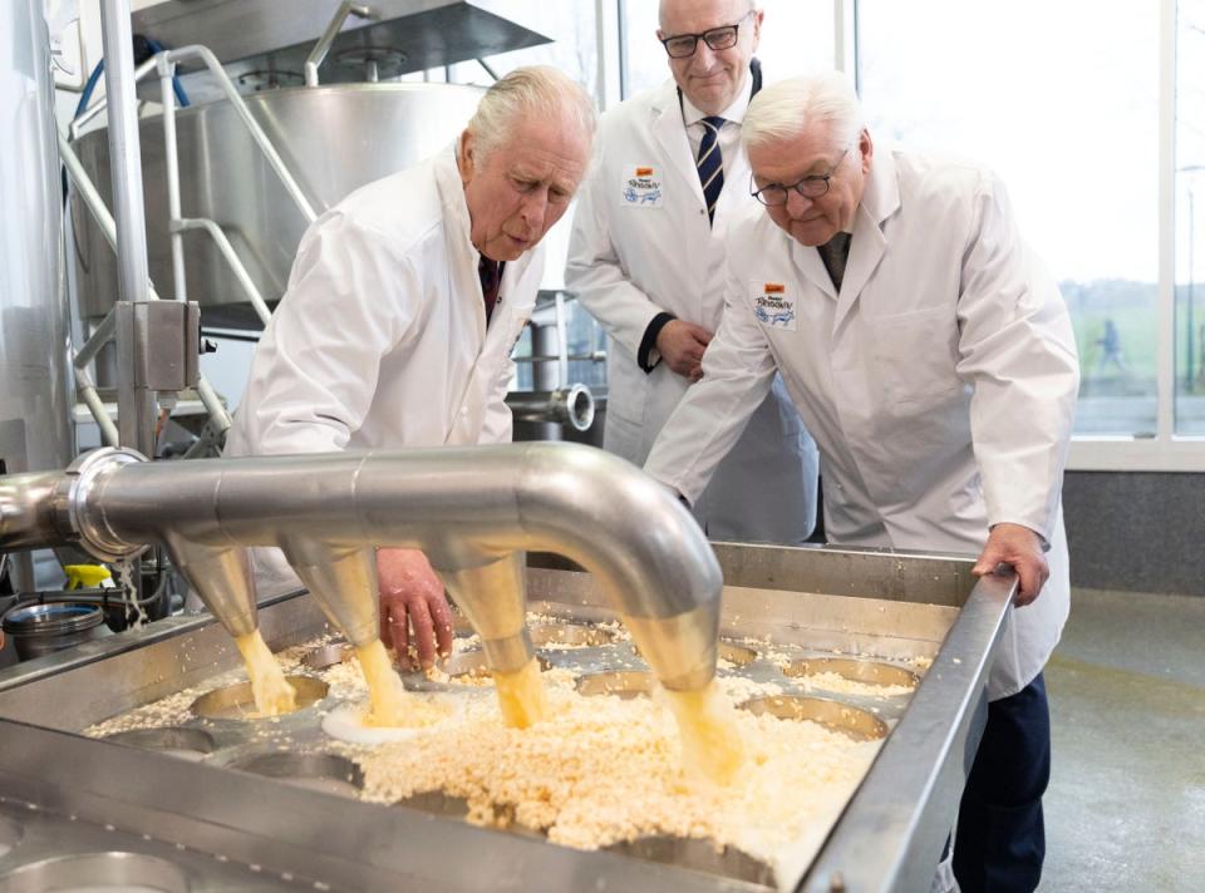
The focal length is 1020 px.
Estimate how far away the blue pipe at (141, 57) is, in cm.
304.3
